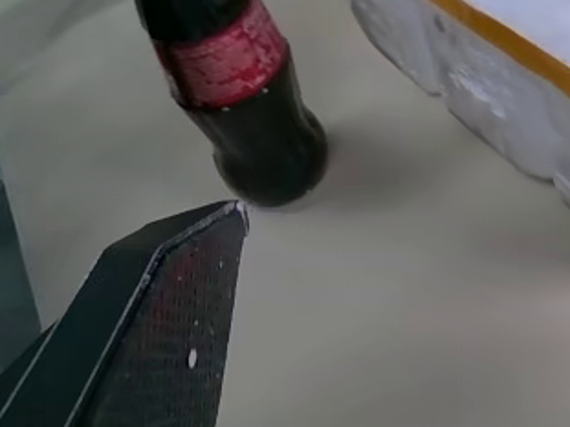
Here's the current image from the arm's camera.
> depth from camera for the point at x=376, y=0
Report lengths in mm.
339 mm.
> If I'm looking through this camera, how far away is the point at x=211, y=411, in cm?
8.7 cm.
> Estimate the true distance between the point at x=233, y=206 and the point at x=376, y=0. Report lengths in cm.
26.4 cm.
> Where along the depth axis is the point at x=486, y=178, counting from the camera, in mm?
324 mm.
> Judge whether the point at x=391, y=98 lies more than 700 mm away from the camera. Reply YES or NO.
NO.
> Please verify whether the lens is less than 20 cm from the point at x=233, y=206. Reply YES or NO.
YES.
